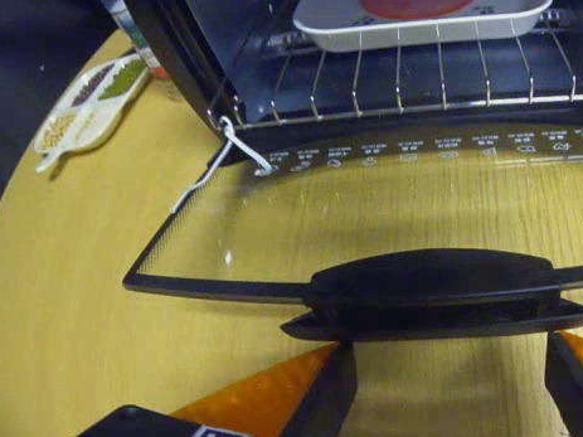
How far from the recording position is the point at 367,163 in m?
0.263

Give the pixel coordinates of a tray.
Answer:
[426, 14]

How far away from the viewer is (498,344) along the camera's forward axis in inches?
7.10

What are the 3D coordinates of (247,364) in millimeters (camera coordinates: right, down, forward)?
(-33, 99, 236)

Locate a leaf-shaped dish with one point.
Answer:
[88, 106]

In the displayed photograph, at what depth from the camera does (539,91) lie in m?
0.193

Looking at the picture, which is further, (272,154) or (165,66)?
(272,154)

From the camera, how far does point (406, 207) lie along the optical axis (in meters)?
0.237

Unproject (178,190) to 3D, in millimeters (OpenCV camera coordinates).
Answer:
(-93, -22, 325)

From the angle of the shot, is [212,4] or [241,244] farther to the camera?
[241,244]

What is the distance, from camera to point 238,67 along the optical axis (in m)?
0.243

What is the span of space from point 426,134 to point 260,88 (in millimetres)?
117

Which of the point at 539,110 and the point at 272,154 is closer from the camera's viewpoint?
the point at 539,110

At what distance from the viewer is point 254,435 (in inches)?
3.80

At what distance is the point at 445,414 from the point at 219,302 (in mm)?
154

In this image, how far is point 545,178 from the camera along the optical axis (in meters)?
0.207

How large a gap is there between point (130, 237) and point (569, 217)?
1.046 feet

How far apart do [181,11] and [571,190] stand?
0.243m

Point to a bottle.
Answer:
(117,1)

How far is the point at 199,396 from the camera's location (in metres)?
0.241
